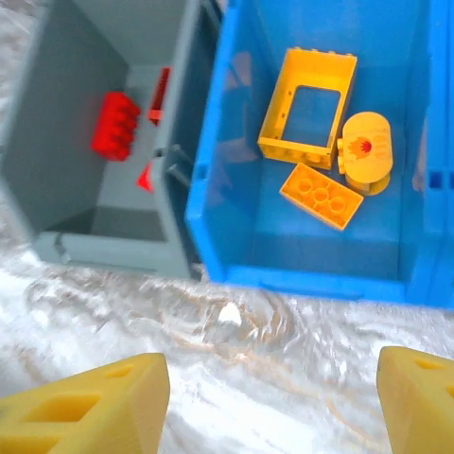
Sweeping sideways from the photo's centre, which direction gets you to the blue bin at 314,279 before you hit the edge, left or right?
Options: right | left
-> right
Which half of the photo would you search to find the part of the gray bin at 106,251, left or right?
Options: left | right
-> left
